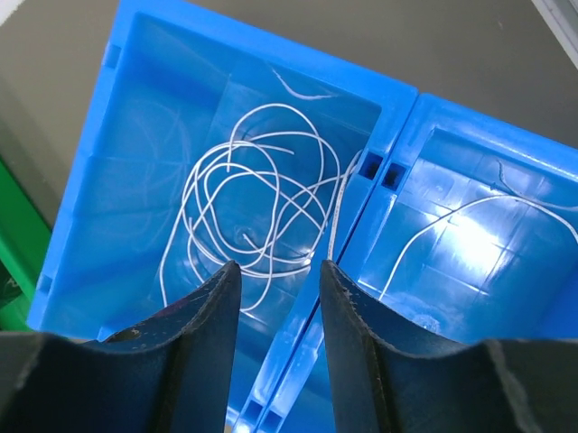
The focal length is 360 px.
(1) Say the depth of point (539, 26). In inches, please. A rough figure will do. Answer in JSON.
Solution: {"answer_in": 9}
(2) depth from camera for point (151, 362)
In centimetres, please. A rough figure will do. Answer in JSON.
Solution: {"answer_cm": 5}
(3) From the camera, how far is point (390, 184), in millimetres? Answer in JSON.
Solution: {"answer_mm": 154}
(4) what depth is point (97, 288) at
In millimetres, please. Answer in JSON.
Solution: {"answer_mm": 238}
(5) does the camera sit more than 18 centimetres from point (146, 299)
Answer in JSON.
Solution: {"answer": true}
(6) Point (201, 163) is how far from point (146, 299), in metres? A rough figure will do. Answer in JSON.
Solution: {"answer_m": 0.13}
